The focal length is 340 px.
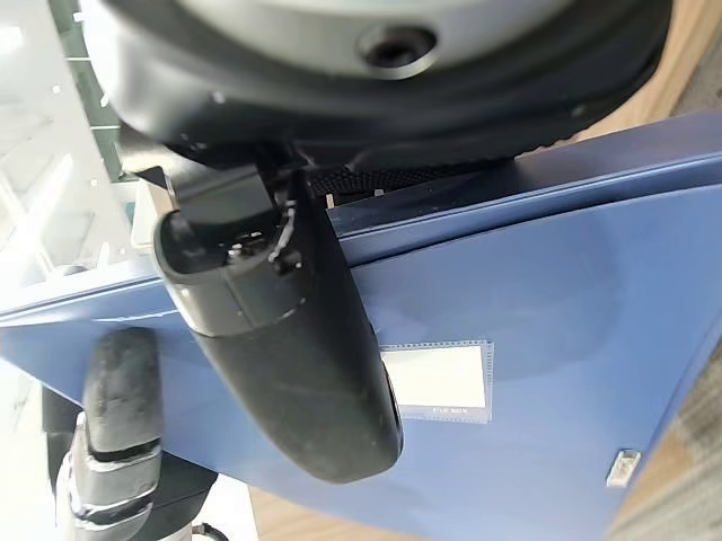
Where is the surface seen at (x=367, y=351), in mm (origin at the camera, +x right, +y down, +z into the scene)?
(2, 16, 77)

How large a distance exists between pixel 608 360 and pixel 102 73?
0.155 m

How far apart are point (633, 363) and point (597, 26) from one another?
11.9cm

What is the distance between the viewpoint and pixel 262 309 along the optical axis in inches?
2.37

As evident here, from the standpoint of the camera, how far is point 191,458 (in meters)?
0.179

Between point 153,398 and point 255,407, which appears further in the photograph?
point 153,398

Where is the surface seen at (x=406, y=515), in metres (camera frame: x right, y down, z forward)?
(0.032, 0.158, 0.229)

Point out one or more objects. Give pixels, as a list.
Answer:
- cover [564, 337]

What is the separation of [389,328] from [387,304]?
0.46 inches

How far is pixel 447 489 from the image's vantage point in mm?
198

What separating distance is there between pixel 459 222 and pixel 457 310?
1.28 inches

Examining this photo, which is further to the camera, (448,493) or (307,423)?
(448,493)

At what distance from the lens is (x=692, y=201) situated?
0.265 ft

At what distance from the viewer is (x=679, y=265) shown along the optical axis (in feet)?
0.301

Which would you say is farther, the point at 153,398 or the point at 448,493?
the point at 448,493

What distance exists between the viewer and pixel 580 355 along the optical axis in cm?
12.0

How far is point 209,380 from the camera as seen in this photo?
126mm

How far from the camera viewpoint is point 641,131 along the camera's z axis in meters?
0.093
